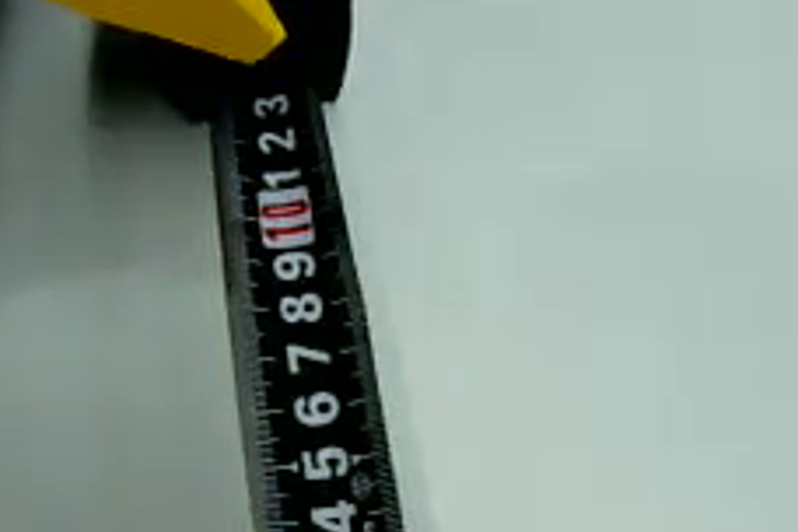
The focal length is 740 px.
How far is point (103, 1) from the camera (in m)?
0.12
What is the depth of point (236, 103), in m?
0.15
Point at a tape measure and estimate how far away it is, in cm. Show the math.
Position in the image: (334, 530)
Opposite edges: (245, 433), (379, 409)
Size in pixels = sqrt((379 - 245)^2 + (433 - 409)^2) = 136 px
Real size ≈ 2.3 cm
Distance = focal length * real size / size in pixels = 740 * 2.3 / 136 = 12.5 cm
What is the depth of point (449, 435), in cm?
14.1
